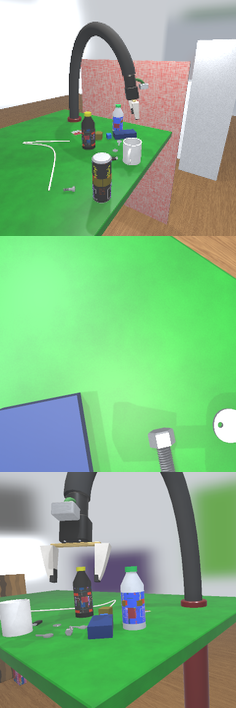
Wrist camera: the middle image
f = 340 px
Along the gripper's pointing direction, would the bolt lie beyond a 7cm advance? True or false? True
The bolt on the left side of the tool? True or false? False
